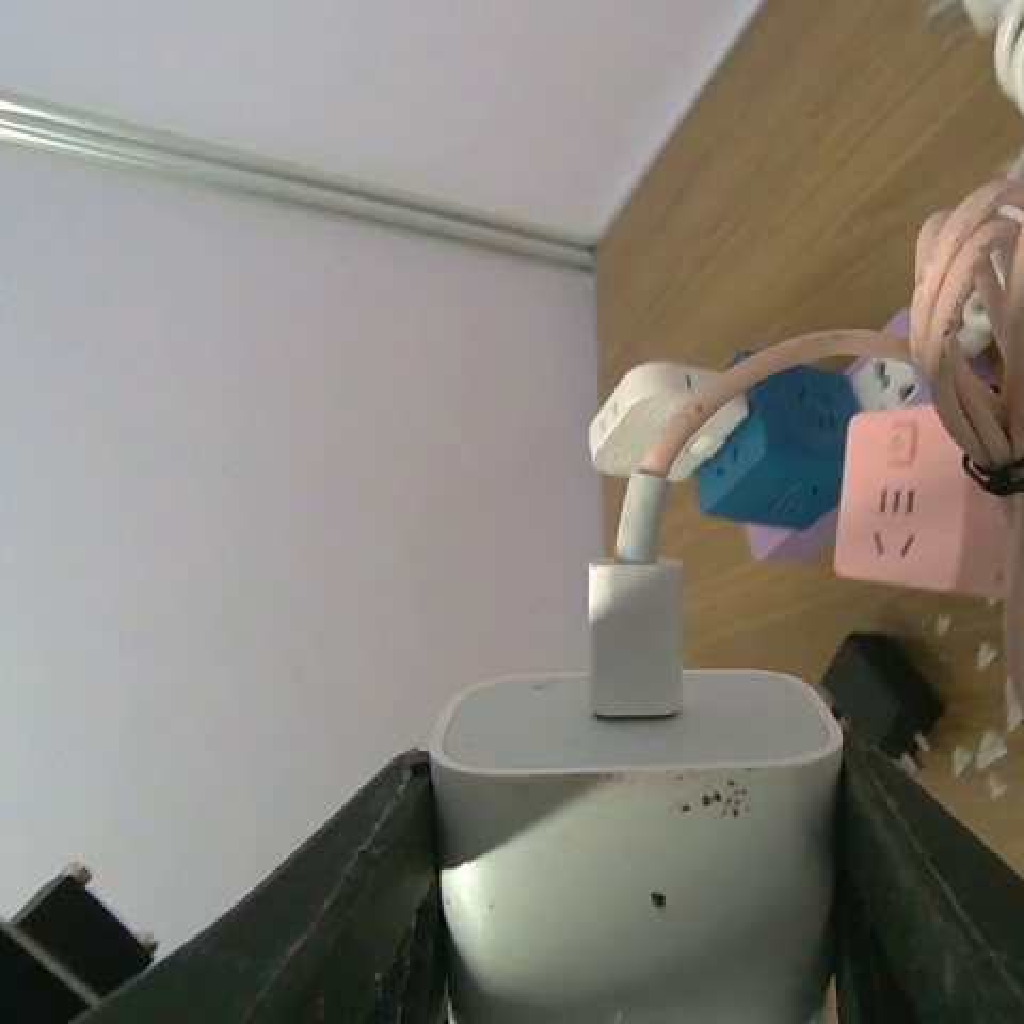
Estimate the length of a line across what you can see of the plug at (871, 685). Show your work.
Actual size: about 5.4 cm
Endpoints: (830, 662), (936, 722)
Size in pixels = sqrt((936 - 830)^2 + (722 - 662)^2) = 122 px
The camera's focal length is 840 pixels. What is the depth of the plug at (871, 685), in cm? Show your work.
Depth = focal length * actual size / size in pixels = 840 * 5.4 / 122 = 37.2 cm
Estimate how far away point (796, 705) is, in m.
0.094
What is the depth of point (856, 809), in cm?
8.1
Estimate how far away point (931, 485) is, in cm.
26.2
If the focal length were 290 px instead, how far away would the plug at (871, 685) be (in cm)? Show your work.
Depth = focal length * actual size / size in pixels = 290 * 5.4 / 122 = 12.8 cm
